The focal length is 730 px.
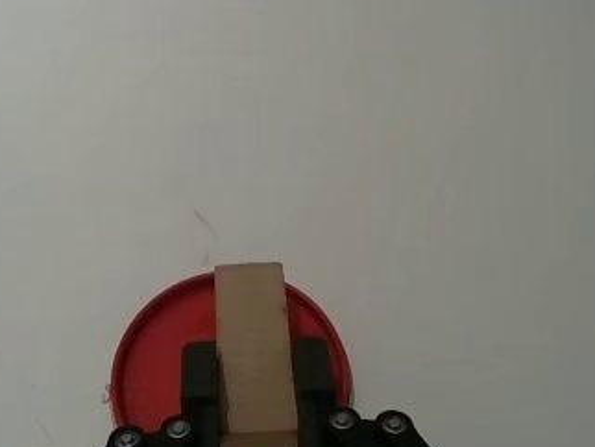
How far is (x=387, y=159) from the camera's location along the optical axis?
0.787 feet

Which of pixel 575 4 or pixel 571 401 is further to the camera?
pixel 575 4

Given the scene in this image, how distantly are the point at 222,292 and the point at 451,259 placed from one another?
0.08 meters

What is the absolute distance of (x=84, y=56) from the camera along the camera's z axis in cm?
25.8

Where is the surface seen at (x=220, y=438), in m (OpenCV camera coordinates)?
(-0.017, 0.047, 0.162)

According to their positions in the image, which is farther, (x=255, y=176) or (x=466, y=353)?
(x=255, y=176)

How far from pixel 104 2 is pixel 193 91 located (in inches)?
2.26

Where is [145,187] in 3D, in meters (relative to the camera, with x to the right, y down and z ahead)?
(-0.050, -0.012, 0.234)

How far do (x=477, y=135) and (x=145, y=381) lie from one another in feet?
0.43

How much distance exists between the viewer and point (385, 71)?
25.6cm

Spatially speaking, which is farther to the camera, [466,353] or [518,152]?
[518,152]

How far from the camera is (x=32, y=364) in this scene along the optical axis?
20.7 centimetres

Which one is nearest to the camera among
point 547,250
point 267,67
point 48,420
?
point 48,420

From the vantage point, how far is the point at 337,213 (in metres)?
0.23

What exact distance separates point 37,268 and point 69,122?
0.179 feet

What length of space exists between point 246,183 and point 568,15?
13.5 cm

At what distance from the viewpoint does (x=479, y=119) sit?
0.25 meters

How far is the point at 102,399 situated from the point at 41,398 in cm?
1.8

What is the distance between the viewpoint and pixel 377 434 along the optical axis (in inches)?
5.95

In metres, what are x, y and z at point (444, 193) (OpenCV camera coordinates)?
(0.046, -0.010, 0.235)

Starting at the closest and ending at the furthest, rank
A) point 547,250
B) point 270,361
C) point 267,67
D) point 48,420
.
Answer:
point 270,361, point 48,420, point 547,250, point 267,67

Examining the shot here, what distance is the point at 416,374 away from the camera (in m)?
0.21

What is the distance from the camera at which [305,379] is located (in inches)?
6.40
